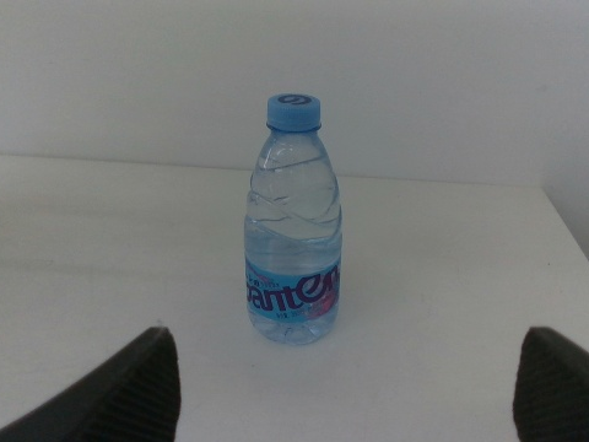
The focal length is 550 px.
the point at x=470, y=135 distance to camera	24.0 inches
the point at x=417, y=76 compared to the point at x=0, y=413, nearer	The point at x=0, y=413
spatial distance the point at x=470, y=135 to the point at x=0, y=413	19.9 inches
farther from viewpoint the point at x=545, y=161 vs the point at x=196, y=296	The point at x=545, y=161
